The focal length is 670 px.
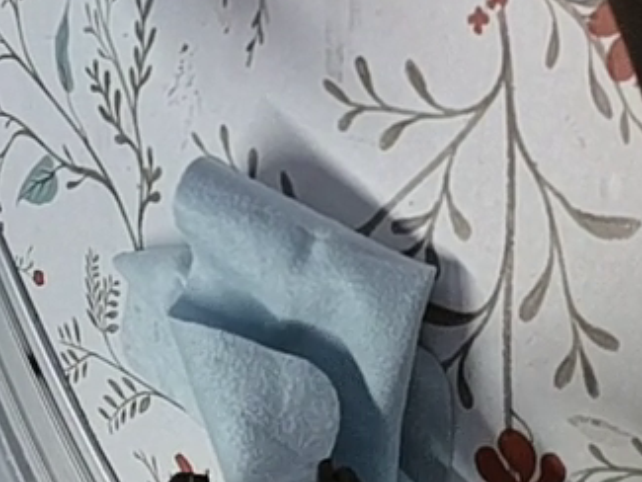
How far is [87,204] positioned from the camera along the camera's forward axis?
186 mm

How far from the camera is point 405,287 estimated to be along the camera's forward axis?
0.108 metres

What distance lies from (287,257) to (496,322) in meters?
0.036

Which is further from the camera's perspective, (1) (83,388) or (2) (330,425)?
(1) (83,388)

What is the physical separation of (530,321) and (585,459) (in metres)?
0.025

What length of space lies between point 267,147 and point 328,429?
60mm

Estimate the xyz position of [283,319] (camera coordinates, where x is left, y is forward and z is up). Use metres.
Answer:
(0.006, 0.115, -0.013)

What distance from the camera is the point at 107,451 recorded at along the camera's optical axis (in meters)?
0.197

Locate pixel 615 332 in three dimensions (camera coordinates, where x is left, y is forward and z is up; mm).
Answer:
(-44, 95, -15)

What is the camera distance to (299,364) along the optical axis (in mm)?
108

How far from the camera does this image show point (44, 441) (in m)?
0.228

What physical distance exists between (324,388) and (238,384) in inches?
0.54

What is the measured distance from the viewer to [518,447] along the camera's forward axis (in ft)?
0.353

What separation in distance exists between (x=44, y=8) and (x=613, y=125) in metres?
0.176

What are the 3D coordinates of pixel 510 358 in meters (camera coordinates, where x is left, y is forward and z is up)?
(-0.031, 0.107, -0.020)

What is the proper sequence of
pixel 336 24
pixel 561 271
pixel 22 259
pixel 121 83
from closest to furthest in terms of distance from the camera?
pixel 561 271
pixel 336 24
pixel 121 83
pixel 22 259

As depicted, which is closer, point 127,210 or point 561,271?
point 561,271

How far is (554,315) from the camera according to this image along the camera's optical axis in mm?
101

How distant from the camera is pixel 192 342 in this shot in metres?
0.112

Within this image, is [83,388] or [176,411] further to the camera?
[83,388]

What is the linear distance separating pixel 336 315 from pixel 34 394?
0.545 ft

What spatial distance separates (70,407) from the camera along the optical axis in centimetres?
21.1

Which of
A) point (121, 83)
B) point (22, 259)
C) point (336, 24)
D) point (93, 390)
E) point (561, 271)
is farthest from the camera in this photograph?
point (22, 259)
